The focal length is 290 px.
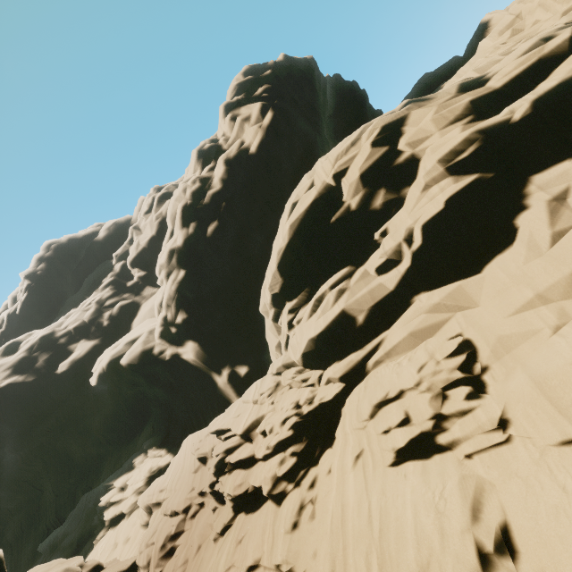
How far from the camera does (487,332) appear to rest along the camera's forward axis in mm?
9633

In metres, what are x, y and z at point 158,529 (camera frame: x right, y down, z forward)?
(-7.99, 15.29, 17.95)

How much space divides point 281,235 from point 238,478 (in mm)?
12778

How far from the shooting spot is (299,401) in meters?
13.9

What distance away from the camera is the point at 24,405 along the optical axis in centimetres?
4016

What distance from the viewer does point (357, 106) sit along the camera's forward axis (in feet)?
151

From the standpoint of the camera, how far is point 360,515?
859 cm

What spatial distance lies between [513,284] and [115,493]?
36.7 metres

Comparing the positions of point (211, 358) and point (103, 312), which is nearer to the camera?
point (211, 358)

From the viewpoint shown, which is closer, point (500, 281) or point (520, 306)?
point (520, 306)

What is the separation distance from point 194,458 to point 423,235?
1973 centimetres

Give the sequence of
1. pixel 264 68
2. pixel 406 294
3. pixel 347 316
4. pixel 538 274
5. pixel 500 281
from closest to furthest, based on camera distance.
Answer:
pixel 538 274
pixel 500 281
pixel 406 294
pixel 347 316
pixel 264 68

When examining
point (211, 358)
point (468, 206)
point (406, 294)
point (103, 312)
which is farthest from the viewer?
point (103, 312)

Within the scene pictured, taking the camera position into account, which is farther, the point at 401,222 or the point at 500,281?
the point at 401,222

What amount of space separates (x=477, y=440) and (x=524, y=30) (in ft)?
85.3

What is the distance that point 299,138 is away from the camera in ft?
110

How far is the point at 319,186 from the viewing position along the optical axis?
661 inches

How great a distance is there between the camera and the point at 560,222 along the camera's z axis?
366 inches

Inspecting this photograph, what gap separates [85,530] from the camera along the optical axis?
2944cm

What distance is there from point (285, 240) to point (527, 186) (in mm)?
10980

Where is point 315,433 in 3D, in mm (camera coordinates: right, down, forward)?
(1338, 6610, 12781)

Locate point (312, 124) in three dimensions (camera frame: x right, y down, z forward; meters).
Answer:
(3.50, -21.42, 37.97)

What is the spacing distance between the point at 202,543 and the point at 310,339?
11.7 meters
